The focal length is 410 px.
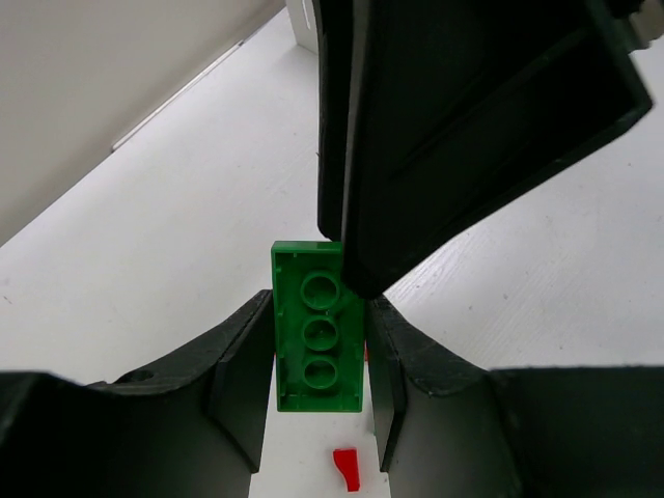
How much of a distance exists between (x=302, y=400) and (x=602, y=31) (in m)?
0.14

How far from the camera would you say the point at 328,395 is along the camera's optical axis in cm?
15.2

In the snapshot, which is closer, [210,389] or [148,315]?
[210,389]

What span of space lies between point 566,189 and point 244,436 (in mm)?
427

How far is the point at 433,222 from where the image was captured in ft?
0.35

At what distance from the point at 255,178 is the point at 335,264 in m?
0.35

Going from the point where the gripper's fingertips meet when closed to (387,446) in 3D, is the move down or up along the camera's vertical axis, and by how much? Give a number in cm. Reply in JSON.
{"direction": "down", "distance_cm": 2.6}

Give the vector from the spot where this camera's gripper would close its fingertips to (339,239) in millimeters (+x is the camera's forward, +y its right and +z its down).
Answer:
(0, 8, -22)

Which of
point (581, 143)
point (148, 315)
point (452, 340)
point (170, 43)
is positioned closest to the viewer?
point (581, 143)

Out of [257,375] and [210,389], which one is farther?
[257,375]

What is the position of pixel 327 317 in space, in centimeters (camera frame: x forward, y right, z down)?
(14.1, -0.3, 2.2)

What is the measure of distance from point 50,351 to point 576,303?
0.53 m

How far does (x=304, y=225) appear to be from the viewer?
0.44m

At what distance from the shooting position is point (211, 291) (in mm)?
422

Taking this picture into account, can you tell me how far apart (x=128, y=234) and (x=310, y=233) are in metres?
0.21

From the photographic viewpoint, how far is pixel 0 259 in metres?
0.47

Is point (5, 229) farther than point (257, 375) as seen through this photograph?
Yes

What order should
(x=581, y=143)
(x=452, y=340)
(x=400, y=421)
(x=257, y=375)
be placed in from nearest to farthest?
(x=400, y=421) < (x=581, y=143) < (x=257, y=375) < (x=452, y=340)

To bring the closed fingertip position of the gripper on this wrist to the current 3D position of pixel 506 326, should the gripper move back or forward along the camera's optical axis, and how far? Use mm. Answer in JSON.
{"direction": "forward", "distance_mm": 226}

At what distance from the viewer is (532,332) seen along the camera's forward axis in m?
0.37

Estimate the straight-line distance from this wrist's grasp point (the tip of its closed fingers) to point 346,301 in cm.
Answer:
1.2

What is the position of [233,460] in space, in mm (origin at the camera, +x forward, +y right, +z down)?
(86, -22, 44)

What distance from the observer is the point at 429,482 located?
6.3 centimetres

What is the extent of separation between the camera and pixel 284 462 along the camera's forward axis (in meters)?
0.36

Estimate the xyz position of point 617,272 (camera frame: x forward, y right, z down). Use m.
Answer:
(0.380, 0.268, 0.017)

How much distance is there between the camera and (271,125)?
489 millimetres

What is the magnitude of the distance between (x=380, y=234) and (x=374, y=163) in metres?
0.02
